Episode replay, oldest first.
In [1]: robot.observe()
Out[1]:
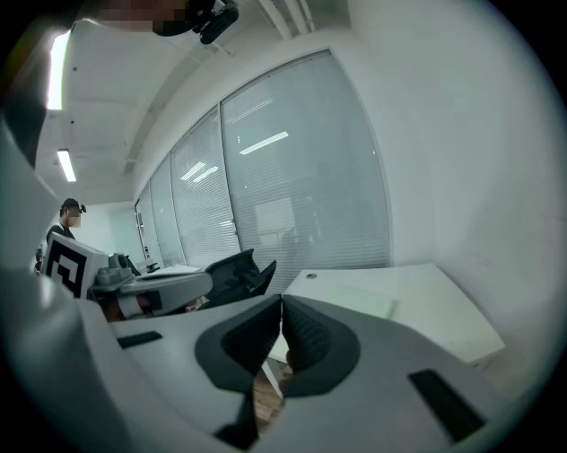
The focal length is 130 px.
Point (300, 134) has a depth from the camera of 77.3 cm.
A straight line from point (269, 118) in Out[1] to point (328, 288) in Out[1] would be 115.3 cm long.
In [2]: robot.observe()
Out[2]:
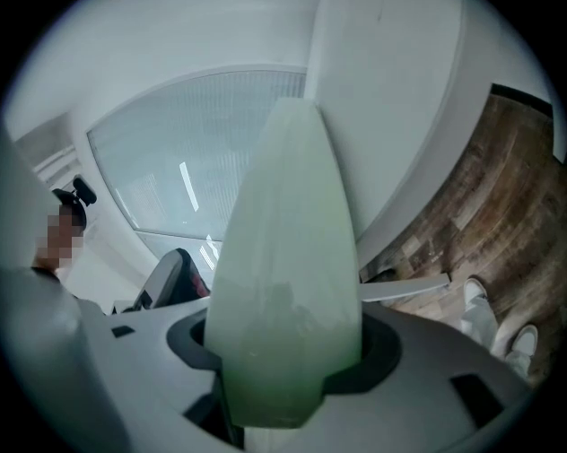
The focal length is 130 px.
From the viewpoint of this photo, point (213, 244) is 111.4 cm away.
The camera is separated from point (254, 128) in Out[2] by 52.8 cm.
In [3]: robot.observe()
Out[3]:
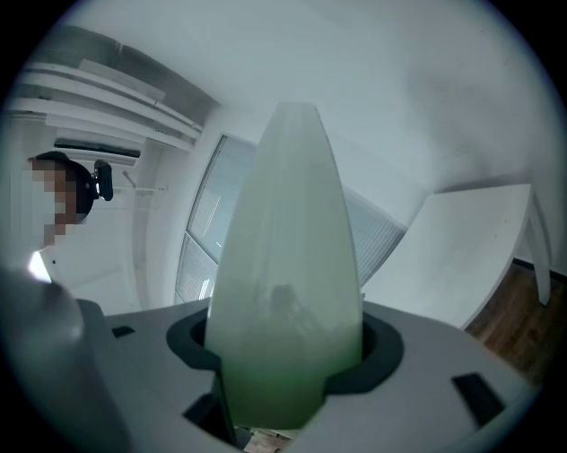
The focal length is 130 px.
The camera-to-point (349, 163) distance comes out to 69.7 cm.
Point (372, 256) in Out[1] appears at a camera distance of 71.6 cm.
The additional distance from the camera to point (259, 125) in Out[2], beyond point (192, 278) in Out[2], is 37.5 cm.
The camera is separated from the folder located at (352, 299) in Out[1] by 48.8 cm.
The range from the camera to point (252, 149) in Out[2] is 59.5 cm.
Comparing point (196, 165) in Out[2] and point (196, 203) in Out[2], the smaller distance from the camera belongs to point (196, 165) in Out[2].
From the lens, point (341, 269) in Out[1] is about 79.9 cm away.
